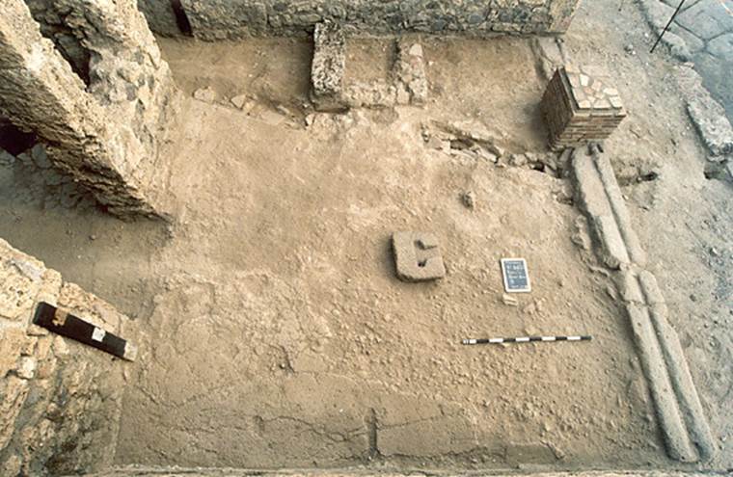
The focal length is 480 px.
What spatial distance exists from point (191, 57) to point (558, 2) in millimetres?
3955

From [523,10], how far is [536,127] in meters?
1.38

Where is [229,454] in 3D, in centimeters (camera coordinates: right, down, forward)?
(-90, 141, 316)

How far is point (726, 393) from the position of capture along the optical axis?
147 inches

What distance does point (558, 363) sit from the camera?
11.8ft

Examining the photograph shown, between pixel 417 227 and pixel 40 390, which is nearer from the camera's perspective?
pixel 40 390

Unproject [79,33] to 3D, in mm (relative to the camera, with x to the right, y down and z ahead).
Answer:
(-2082, -1490, 3510)

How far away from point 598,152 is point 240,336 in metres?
3.70

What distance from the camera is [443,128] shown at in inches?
188

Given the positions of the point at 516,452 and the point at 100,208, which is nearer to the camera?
the point at 516,452

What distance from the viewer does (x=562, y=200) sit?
446 centimetres

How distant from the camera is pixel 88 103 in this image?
3.09m

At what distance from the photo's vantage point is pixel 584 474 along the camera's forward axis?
110 inches

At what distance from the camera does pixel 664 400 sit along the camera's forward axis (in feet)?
11.4

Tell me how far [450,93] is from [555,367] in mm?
2885

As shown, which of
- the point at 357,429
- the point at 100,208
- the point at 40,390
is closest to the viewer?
the point at 40,390

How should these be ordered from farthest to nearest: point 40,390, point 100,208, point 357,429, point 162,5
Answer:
point 162,5, point 100,208, point 357,429, point 40,390

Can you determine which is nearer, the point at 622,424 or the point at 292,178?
the point at 622,424

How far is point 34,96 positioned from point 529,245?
144 inches

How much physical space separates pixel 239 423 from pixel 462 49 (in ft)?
14.4

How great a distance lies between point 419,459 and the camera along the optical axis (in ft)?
10.6

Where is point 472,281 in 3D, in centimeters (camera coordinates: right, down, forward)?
(84, 35, 387)

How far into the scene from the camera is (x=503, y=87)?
16.8 ft
